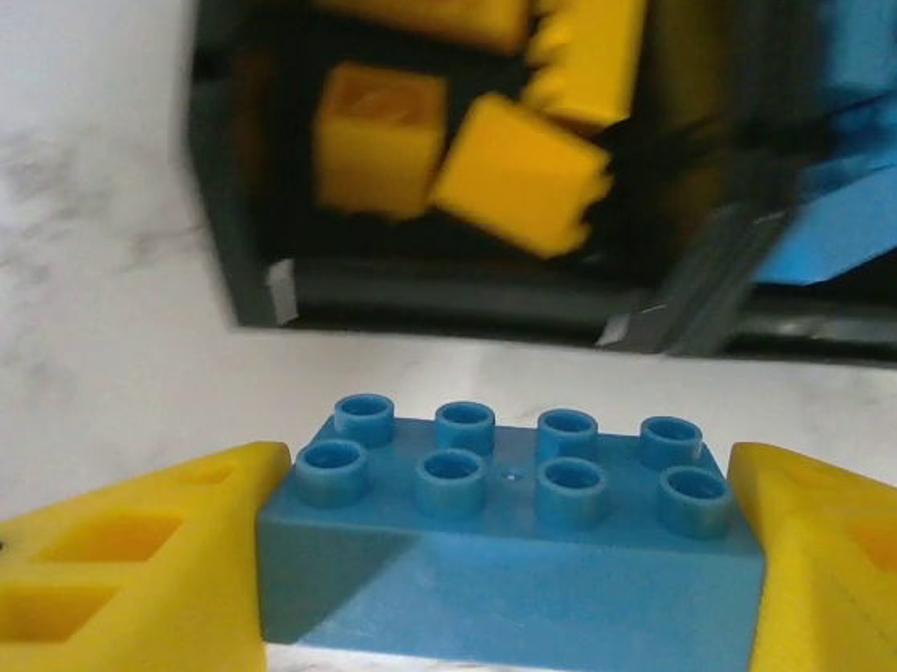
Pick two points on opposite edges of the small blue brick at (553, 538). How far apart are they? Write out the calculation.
Actual size ≈ 6.2 cm
Endpoints: (260, 514), (763, 556)
Size in pixels = √((763 − 260)² + (556 − 514)²) = 505 px
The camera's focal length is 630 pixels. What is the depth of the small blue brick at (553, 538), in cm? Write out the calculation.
Depth = focal length × actual size / size in pixels = 630 × 6.2 / 505 = 7.7 cm
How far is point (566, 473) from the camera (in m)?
0.087
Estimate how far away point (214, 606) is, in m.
0.071
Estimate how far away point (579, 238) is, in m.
0.180
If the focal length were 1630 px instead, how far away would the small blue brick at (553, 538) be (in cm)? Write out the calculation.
Depth = focal length × actual size / size in pixels = 1630 × 6.2 / 505 = 20.0 cm
